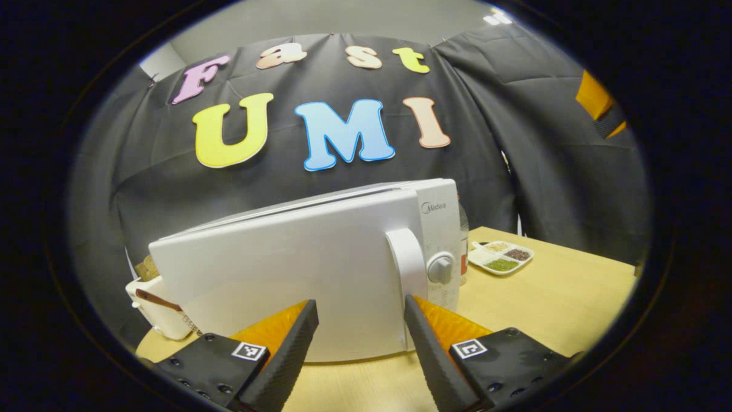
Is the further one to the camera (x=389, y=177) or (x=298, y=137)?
(x=389, y=177)

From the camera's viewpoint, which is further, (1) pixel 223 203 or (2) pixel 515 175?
(2) pixel 515 175

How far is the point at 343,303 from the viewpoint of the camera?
0.17 metres

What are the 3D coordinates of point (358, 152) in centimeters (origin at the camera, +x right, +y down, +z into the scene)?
(-2.6, -22.9, 70.2)

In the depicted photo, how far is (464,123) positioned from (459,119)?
3.4 cm

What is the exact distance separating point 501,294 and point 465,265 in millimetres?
117

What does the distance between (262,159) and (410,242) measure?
625 millimetres

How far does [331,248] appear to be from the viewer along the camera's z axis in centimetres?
16.0

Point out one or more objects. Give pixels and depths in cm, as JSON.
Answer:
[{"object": "round knob", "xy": [440, 267], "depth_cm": 22.7}, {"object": "white door", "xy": [286, 278], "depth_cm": 15.7}, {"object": "microwave oven", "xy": [309, 266], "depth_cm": 15.9}]

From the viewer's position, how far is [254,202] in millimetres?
574

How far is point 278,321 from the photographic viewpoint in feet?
0.32

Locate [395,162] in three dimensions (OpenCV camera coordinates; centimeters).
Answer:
(11.6, -19.5, 74.4)

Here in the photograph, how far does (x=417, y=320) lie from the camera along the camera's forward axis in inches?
4.11

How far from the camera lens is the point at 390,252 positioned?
0.17 meters

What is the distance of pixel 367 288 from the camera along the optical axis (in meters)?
0.17

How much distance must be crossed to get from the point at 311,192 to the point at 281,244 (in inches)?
20.21

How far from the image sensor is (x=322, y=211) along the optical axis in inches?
6.15

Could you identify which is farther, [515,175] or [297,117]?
[515,175]
